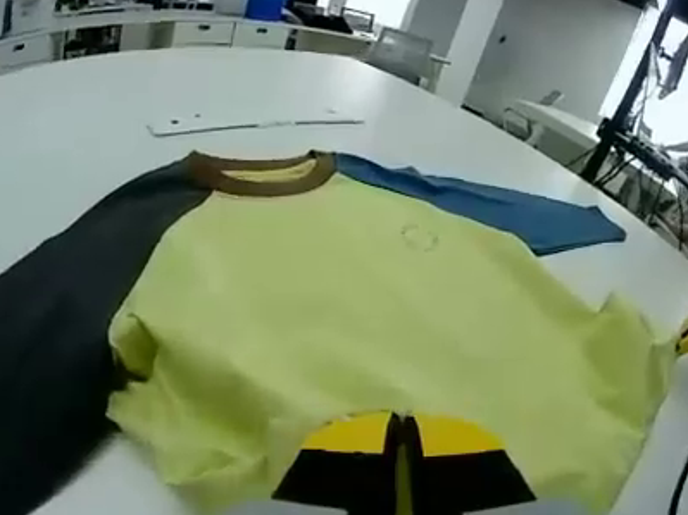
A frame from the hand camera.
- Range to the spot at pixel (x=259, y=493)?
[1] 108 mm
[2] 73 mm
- [1]
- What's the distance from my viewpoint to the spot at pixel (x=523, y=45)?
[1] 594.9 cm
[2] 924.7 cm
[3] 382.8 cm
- [3]
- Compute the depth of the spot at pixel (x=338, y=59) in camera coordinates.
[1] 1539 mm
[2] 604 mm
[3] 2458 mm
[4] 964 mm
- [4]
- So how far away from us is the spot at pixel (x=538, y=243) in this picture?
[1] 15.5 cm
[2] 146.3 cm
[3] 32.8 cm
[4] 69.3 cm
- [3]
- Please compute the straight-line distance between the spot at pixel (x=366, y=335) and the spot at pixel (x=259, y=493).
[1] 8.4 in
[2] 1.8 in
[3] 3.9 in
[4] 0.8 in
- [3]
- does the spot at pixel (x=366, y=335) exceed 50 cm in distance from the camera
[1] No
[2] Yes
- [1]
